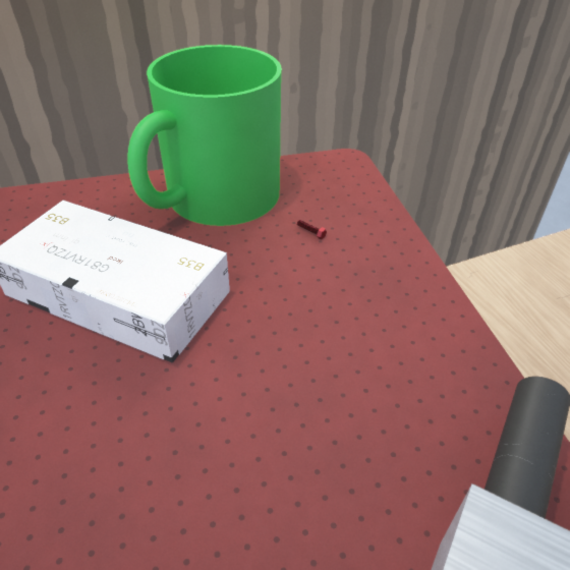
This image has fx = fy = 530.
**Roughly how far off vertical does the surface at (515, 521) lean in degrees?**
90 deg

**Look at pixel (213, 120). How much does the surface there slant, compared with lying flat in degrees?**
90 deg

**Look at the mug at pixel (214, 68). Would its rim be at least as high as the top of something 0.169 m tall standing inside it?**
No

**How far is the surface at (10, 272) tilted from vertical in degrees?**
0 deg

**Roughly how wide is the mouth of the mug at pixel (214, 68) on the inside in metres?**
0.070 m

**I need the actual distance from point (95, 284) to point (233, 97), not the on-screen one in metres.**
0.118 m

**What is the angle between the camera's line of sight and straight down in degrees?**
47 deg

